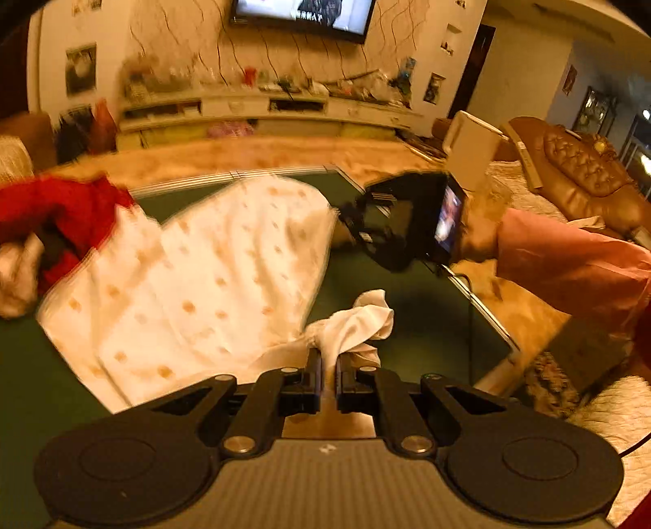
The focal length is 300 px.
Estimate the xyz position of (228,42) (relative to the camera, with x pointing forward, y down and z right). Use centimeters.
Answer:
(168.7, -176.9, -78.7)

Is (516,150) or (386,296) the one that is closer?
(386,296)

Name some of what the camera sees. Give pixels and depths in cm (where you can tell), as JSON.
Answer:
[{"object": "red garment", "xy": [68, 215]}, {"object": "brown sofa", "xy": [577, 179], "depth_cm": 157.6}, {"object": "green table", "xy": [414, 325], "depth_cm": 40.9}, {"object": "low cabinet", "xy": [260, 106], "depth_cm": 189.3}, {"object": "TV", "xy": [301, 16], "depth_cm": 164.8}]

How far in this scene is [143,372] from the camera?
0.258 metres

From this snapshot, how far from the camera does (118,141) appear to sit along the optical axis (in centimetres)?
151.3

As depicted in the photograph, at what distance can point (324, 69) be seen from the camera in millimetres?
2192

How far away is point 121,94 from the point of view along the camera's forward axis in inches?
58.67

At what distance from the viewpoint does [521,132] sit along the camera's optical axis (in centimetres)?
186.2

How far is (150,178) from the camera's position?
1.821 feet

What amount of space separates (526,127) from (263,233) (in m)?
2.446

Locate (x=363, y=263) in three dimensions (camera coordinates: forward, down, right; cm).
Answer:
(47.8, -1.9, 5.0)

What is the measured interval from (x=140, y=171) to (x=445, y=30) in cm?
324.3

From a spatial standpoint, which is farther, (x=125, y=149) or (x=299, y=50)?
(x=299, y=50)

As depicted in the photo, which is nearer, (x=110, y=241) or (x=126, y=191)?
(x=110, y=241)

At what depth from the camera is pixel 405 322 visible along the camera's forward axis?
40.9 centimetres

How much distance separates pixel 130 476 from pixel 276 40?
2.642 m

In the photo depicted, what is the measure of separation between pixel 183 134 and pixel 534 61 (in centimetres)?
426.0

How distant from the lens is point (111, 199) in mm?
382
